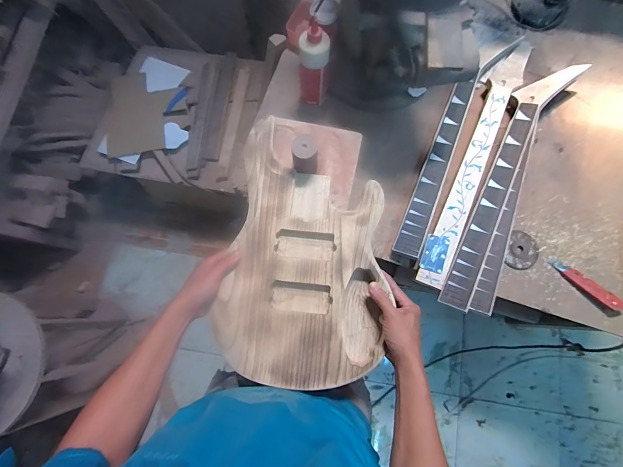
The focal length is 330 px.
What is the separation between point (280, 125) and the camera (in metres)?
0.672

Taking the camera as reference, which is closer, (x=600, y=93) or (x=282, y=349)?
(x=282, y=349)

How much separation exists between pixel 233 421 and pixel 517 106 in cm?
87.0

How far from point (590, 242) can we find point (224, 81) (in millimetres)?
1279

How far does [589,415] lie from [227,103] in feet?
6.059

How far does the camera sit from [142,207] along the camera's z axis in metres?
1.468

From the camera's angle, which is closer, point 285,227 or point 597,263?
point 285,227

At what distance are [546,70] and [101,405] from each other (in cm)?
116.1

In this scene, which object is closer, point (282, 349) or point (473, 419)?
point (282, 349)

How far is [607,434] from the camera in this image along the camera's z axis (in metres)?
1.263

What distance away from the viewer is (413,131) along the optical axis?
2.685 feet

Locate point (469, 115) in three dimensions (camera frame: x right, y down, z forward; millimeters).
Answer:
(388, -290, 805)

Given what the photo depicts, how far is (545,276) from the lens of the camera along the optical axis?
0.736 m

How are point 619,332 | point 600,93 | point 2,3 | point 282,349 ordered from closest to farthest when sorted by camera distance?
point 282,349 → point 619,332 → point 600,93 → point 2,3

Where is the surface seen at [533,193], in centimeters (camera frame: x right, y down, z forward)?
(52.7, -9.4, 77.9)

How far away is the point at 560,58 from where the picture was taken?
0.855 metres

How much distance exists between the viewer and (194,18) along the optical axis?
1268 millimetres

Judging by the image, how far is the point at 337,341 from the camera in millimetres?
546

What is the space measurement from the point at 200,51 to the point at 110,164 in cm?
60.2

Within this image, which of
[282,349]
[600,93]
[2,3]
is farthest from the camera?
[2,3]

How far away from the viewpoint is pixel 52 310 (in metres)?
1.142

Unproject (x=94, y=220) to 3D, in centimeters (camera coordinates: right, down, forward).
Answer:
(-94.7, -5.9, 143.4)

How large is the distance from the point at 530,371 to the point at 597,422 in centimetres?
30.4
